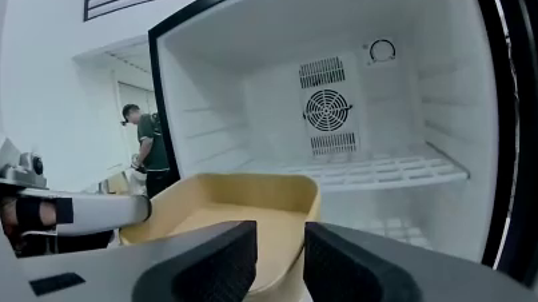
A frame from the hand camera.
Q1. What width must the gripper clear to close on the round fan grille, in centimeters? Format: JSON
A1. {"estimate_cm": 8.0}

Q2. Tell me: the round fan grille or the tan container, which is nearer the camera? Format: JSON
A2. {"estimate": "tan container"}

